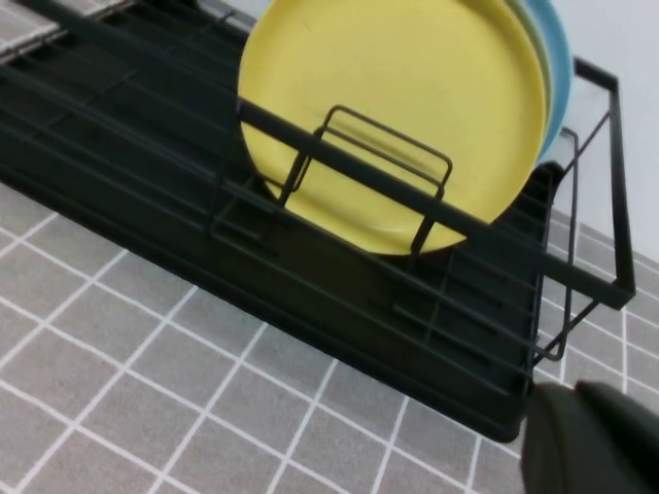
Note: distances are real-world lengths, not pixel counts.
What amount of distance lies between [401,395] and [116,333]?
166mm

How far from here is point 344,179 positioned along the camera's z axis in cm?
43.1

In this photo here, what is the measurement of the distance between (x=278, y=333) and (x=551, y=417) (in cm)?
28.0

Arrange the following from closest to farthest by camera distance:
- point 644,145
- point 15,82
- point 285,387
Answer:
point 285,387 < point 15,82 < point 644,145

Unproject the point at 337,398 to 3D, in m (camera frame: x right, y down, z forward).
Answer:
(0.005, 0.079, 0.356)

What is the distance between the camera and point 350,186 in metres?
0.432

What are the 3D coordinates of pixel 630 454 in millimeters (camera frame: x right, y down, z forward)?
(43, 28, 89)

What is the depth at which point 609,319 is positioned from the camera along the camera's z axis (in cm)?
49.1

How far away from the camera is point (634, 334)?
488 mm

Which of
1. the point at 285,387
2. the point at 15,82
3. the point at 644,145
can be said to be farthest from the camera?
the point at 644,145

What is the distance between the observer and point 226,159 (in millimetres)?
327

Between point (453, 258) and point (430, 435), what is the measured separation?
14.0 centimetres

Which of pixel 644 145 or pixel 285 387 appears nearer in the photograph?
pixel 285 387

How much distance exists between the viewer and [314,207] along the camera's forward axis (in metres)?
0.433

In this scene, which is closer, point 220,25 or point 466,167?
point 466,167

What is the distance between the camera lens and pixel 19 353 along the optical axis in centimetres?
31.3

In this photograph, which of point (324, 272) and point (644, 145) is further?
point (644, 145)

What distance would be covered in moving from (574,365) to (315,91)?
0.852 ft

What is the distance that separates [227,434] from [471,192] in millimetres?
210

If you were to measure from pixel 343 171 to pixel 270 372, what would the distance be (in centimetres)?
12.5

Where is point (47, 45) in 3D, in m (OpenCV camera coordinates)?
(-0.210, -0.161, 0.473)

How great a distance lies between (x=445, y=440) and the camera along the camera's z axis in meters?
0.361

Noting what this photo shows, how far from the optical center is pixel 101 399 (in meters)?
0.311
